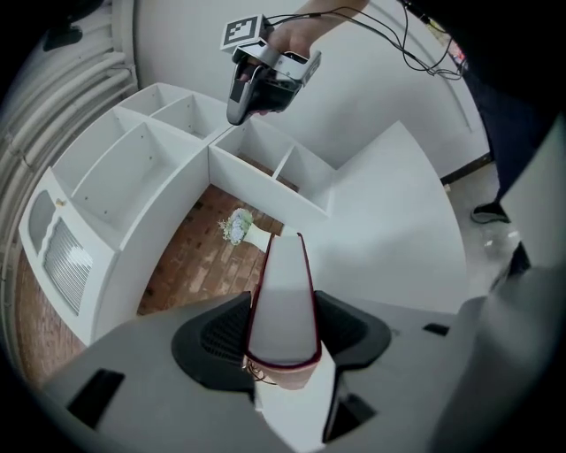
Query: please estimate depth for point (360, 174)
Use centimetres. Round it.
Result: I'd estimate 44 centimetres.
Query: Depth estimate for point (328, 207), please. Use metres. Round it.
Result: 0.52 metres.
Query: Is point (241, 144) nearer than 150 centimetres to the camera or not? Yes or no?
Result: Yes.
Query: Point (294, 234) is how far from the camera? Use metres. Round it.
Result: About 0.67 metres from the camera.
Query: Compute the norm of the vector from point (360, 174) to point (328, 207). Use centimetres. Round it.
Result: Approximately 18 centimetres.
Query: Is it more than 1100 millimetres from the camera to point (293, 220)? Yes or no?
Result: No.
